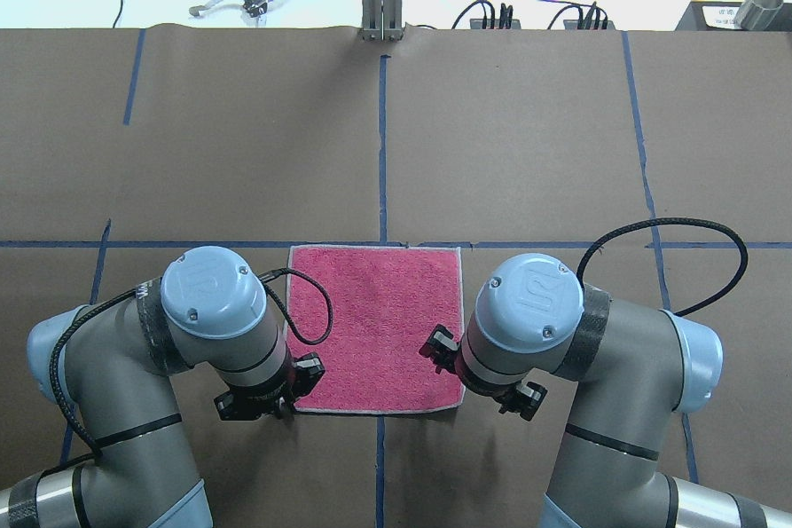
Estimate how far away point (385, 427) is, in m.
0.799
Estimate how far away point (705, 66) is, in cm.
102.3
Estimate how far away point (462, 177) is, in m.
0.938
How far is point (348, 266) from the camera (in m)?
0.884
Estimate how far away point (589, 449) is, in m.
0.486
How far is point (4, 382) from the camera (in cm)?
82.0
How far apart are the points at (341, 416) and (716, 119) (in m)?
0.748
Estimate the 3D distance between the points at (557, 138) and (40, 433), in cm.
84.6
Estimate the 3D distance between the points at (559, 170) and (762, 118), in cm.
34.6
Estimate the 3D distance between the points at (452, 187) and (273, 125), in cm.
30.0
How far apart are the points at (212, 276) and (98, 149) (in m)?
0.588
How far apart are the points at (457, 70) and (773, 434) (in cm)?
71.0
